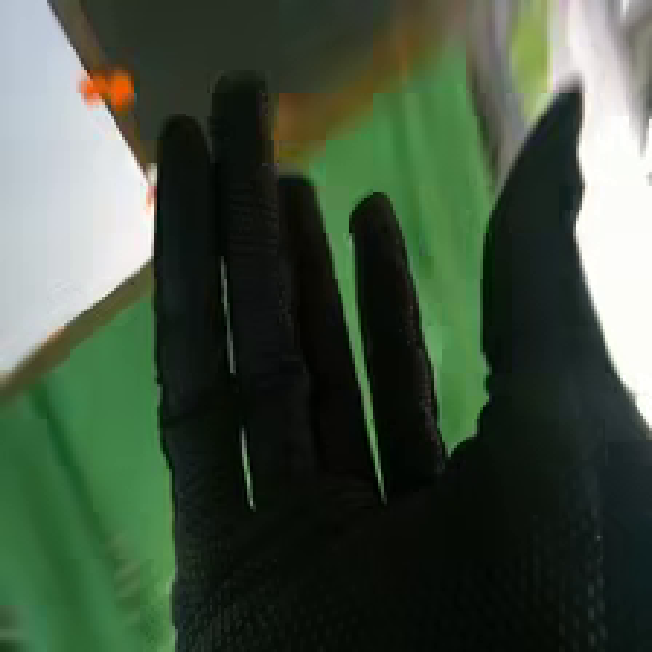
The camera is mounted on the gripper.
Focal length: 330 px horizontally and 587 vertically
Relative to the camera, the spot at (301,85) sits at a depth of 32.5 centimetres.
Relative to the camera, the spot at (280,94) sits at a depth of 31.2 centimetres.
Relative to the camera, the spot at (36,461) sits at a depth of 108.7 centimetres.
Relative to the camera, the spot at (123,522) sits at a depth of 117.2 centimetres.
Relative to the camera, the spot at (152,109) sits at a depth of 22.3 centimetres.
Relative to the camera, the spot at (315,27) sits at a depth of 27.9 centimetres.
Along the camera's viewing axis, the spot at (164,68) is 20.8 centimetres out.
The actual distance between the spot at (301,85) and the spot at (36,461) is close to 127.7 centimetres.
